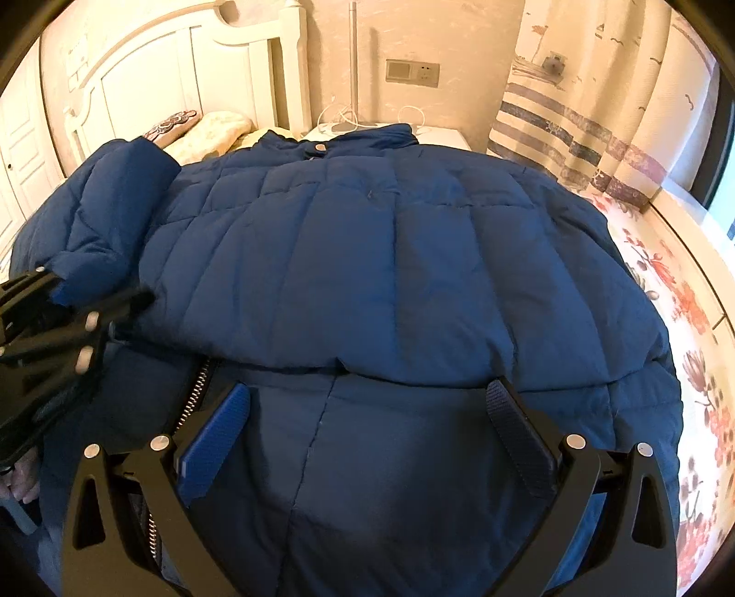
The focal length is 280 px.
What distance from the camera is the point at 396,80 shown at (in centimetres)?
73.2

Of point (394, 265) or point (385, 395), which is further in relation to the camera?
point (394, 265)

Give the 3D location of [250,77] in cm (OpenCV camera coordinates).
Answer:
(-42.1, -80.2, 69.8)

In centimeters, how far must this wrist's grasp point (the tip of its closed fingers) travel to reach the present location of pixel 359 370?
2.0

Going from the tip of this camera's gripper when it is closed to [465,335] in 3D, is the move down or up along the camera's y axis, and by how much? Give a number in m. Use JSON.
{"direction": "up", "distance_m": 0.023}

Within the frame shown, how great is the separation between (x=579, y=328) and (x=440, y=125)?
3.218ft

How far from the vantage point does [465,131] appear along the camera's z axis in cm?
83.9

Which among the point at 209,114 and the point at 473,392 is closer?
the point at 473,392

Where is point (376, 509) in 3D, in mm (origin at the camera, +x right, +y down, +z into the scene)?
(2, 69, 78)

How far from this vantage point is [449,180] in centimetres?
20.3

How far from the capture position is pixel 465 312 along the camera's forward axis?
12.5 centimetres

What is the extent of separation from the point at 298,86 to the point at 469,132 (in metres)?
0.618

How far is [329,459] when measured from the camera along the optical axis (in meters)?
0.090

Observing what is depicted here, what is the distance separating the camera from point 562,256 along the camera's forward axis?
14.9cm

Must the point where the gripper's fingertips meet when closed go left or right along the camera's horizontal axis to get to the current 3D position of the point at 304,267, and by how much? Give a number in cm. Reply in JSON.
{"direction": "left", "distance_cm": 3.3}

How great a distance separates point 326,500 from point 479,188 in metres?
0.218

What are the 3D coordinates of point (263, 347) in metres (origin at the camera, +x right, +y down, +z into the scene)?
(-0.046, 0.018, 0.116)

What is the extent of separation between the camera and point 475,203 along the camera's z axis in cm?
18.3

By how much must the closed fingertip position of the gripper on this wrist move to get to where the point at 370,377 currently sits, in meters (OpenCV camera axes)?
(-0.001, -0.007, -0.017)

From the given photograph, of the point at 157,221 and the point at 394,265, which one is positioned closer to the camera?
the point at 394,265

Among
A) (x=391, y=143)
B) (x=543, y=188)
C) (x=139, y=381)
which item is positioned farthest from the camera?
(x=391, y=143)

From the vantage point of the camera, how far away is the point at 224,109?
792 millimetres

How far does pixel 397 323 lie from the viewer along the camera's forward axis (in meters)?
0.125

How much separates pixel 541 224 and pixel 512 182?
2.20 inches

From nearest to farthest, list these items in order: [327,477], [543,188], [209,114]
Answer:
1. [327,477]
2. [543,188]
3. [209,114]

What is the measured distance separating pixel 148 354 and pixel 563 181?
697mm

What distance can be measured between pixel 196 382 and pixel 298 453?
2.43 inches
